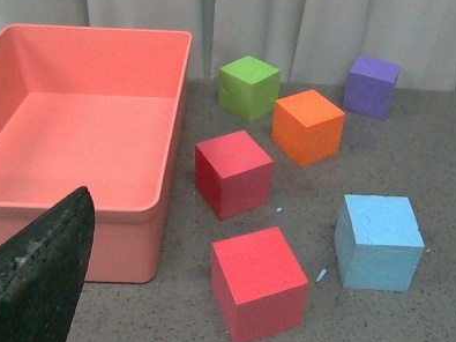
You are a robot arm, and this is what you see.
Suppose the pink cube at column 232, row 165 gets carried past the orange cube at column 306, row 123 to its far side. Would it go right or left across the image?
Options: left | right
right

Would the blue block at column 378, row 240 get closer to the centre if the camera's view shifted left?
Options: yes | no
no

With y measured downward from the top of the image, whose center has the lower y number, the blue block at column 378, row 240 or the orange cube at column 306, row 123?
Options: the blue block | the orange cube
the orange cube

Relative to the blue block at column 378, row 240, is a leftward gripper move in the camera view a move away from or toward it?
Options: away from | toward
away from

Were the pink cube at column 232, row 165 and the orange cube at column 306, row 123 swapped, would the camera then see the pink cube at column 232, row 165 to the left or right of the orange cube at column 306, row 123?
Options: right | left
right

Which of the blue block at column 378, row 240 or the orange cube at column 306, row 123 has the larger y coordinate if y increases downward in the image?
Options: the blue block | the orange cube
the blue block

